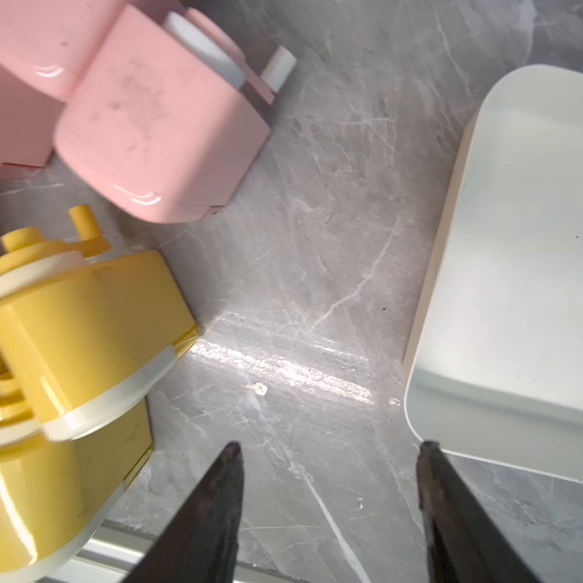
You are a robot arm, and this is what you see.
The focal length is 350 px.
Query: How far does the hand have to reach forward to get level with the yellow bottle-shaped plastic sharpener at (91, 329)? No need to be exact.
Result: 6 cm
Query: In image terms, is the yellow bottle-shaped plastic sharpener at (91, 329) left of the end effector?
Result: Yep
